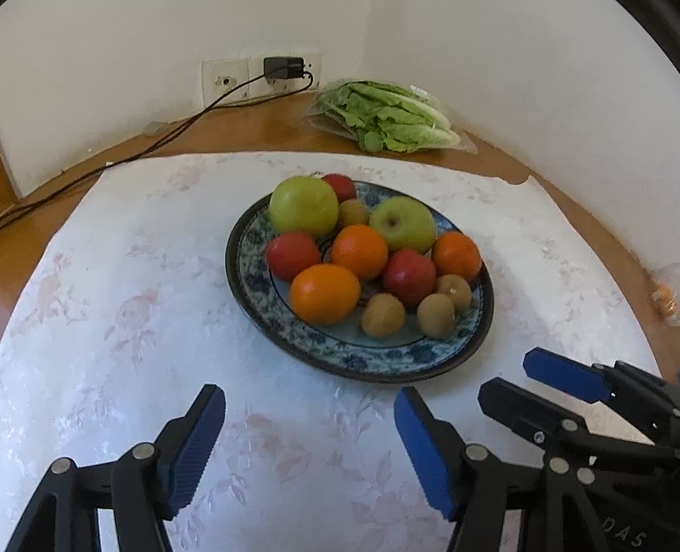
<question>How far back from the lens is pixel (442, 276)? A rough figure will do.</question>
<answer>It's roughly 18 cm from the lens.</answer>
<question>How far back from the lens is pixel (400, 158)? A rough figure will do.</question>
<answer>It's roughly 36 cm from the lens.</answer>
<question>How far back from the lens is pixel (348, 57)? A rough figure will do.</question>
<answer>It's roughly 58 cm from the lens.</answer>
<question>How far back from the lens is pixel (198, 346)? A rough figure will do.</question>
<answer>It's roughly 15 cm from the lens.</answer>
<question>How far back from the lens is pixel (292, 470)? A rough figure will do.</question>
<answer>It's roughly 11 cm from the lens.</answer>
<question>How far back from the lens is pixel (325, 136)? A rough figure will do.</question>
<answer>It's roughly 38 cm from the lens.</answer>
